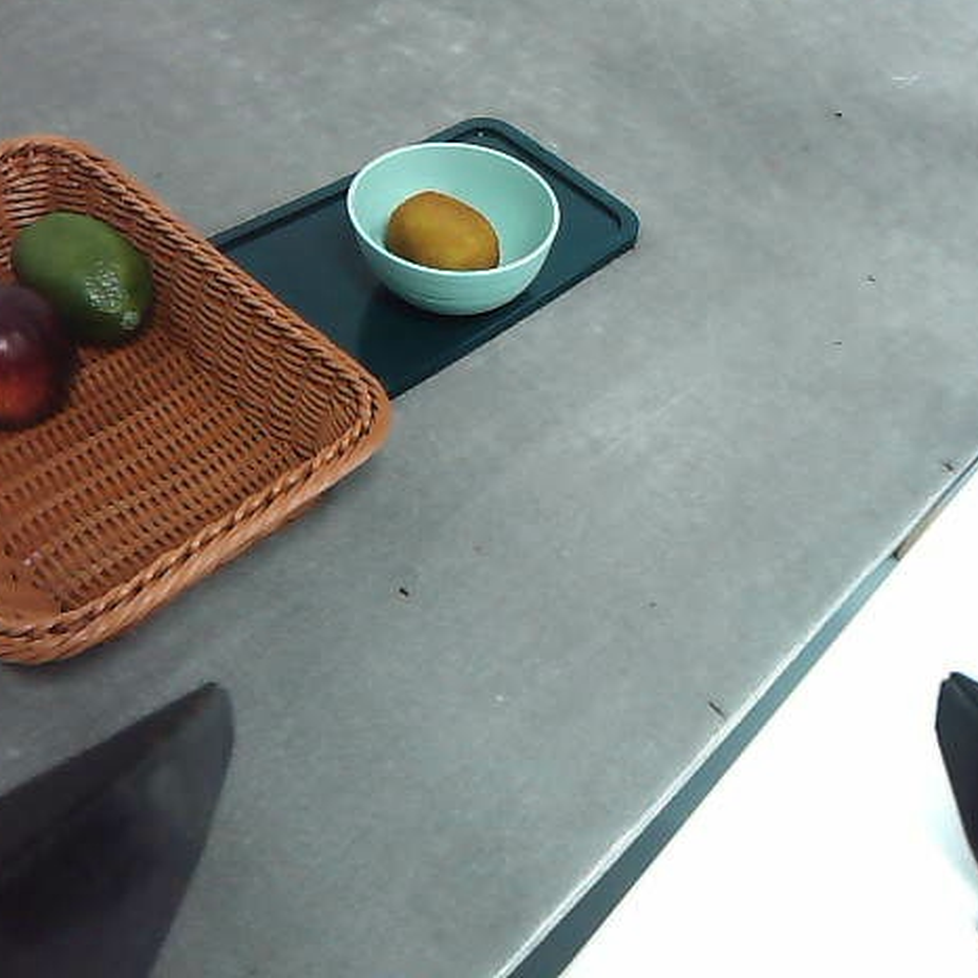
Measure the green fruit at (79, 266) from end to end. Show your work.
Actual size ≈ 7.2 cm
Edge pixels: (36, 223), (139, 327)
Size in pixels = √((139 − 36)² + (327 − 223)²) = 146 px
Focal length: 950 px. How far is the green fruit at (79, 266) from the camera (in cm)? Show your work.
Distance from the camera = focal length × actual size / size in pixels = 950 × 7.2 / 146 = 46.8 cm
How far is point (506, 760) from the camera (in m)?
0.41
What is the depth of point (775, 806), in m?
0.42
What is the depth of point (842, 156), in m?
0.74
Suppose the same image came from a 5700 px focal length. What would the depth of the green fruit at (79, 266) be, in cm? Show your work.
Distance from the camera = focal length × actual size / size in pixels = 5700 × 7.2 / 146 = 281.1 cm
